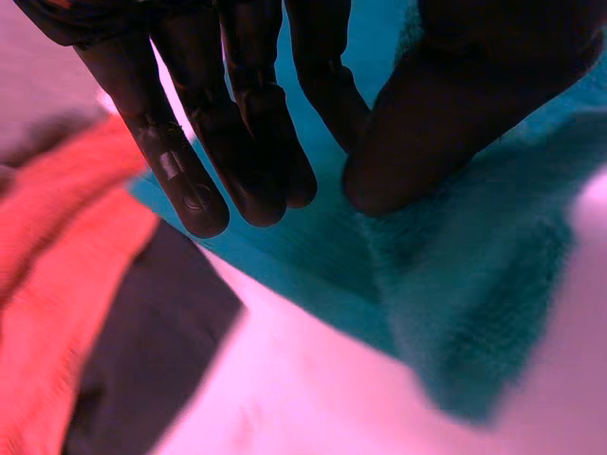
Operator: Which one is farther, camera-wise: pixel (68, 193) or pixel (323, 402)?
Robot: Pixel (68, 193), I'd say.
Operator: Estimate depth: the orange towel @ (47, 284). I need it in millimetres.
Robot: Approximately 243 mm.
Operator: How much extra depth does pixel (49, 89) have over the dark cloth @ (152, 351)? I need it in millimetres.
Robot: Approximately 353 mm.
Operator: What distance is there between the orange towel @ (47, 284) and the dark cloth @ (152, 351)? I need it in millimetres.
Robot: About 94 mm, straight-line.
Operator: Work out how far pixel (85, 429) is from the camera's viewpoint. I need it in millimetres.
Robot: Roughly 206 mm from the viewpoint.
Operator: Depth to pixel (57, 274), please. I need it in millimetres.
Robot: Its depth is about 246 mm.
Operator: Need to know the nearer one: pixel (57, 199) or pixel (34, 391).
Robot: Going with pixel (34, 391).
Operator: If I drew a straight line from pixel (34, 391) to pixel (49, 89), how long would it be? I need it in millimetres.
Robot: Just about 527 mm.
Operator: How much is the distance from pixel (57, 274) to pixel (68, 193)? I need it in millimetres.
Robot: It's about 67 mm.
